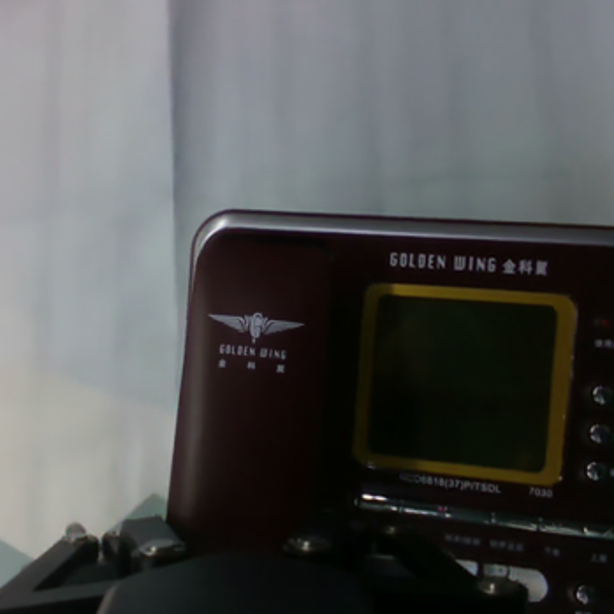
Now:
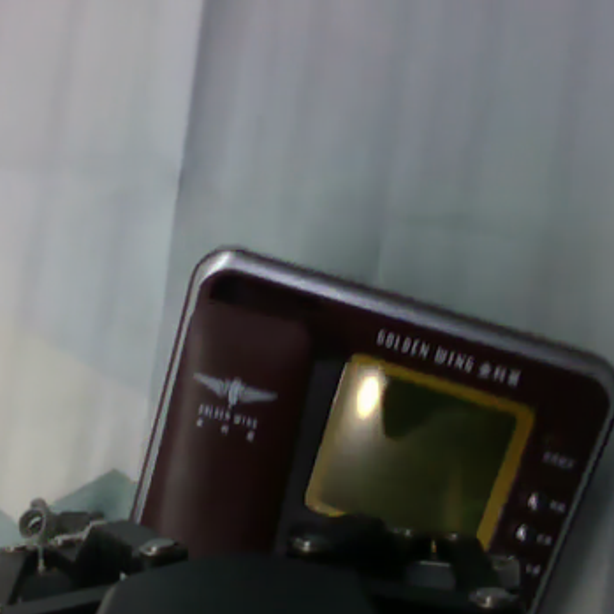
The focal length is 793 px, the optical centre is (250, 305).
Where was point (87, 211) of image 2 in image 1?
[88, 241]
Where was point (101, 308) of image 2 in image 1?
[115, 328]
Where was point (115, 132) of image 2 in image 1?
[104, 164]
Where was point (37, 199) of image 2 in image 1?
[39, 241]
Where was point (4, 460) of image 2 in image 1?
[37, 507]
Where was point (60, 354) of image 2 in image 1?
[81, 383]
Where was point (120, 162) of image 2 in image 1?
[113, 189]
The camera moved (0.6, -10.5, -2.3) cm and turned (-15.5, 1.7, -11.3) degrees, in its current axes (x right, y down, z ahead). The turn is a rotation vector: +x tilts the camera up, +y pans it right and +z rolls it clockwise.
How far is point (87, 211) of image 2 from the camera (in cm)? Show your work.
Match in image 1: (88, 241)
Lens distortion: small
With the camera's turn undone = (88, 241) rotated by (15.5, -1.7, 11.3) degrees = (91, -22)
Shift in y = -22 - 211 = -233 px
Pixels from centre = -22 - 305 = -327 px
Depth = (focal length · move down - pixels from centre · move ahead) / shift = (793 · (-10.5) - (-327) · (-2.3)) / (-233) = (-8326.5 - 752.1) / (-233) = -9078.6 / (-233) = 39.0 cm
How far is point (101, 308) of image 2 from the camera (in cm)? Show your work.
Match in image 1: (115, 328)
Lens distortion: small
With the camera's turn undone = (115, 328) rotated by (15.5, -1.7, 11.3) degrees = (105, 80)
Shift in y = 80 - 308 = -228 px
Pixels from centre = 80 - 305 = -225 px
Depth = (focal length · move down - pixels from centre · move ahead) / shift = (793 · (-10.5) - (-225) · (-2.3)) / (-228) = (-8326.5 - 517.5) / (-228) = -8844 / (-228) = 38.8 cm
